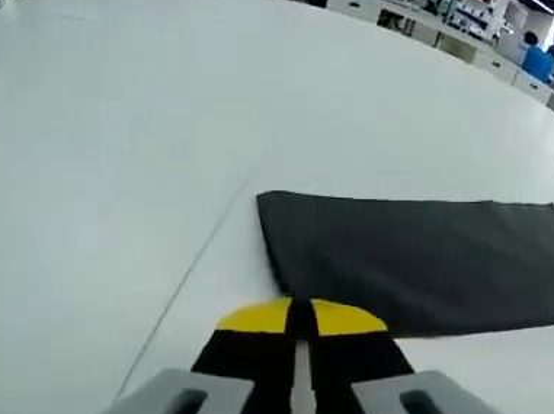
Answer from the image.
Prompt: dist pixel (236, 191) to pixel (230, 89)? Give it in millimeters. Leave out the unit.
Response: 146

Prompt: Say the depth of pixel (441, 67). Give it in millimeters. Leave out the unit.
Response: 592

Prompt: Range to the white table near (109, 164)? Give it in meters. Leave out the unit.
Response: 0.185

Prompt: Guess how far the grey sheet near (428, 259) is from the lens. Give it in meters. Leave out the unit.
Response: 0.177

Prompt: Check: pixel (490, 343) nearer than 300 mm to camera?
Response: yes

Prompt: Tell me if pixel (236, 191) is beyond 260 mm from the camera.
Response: no

